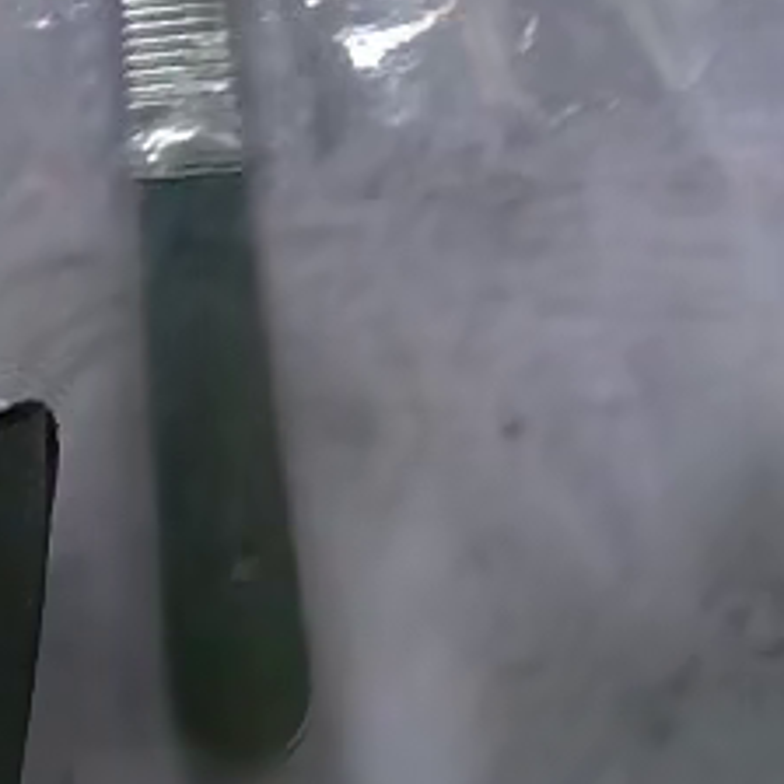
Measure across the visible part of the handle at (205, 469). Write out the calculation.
Actual size: about 1.1 cm
Edge pixels: (154, 476), (283, 460)
Apparent size = sqrt((283 - 154)^2 + (476 - 460)^2) = 130 px
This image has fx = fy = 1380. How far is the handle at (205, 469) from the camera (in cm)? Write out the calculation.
Distance from the camera = focal length * actual size / apparent size = 1380 * 1.1 / 130 = 11.7 cm
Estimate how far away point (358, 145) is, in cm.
12.7
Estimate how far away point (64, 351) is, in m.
0.12
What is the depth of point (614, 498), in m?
0.11
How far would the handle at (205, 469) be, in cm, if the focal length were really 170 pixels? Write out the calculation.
Distance from the camera = focal length * actual size / apparent size = 170 * 1.1 / 130 = 1.4 cm
